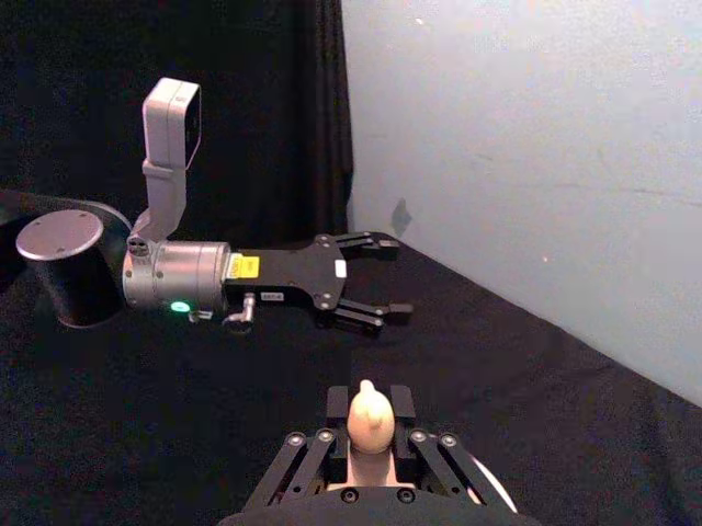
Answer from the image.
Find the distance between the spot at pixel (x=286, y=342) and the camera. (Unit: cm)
That's 50.9 centimetres.
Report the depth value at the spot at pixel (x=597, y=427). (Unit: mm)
The depth is 362 millimetres.
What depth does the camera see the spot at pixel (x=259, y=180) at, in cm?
It's about 93.7 centimetres away.
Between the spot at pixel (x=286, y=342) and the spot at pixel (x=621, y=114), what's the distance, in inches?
About 16.6 inches apart.
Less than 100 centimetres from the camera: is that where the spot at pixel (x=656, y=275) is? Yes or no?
Yes
